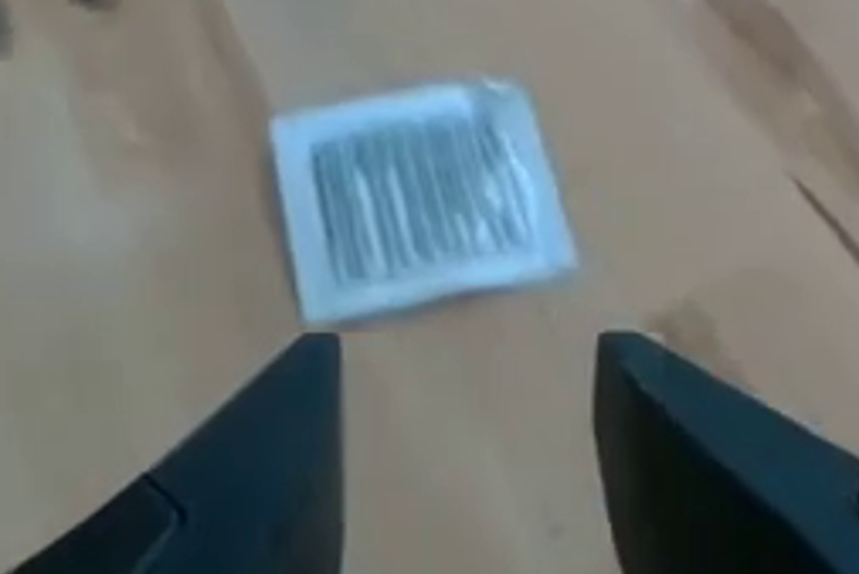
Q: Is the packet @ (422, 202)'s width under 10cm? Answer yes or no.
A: Yes.
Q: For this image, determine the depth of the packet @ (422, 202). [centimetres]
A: About 23.3cm.
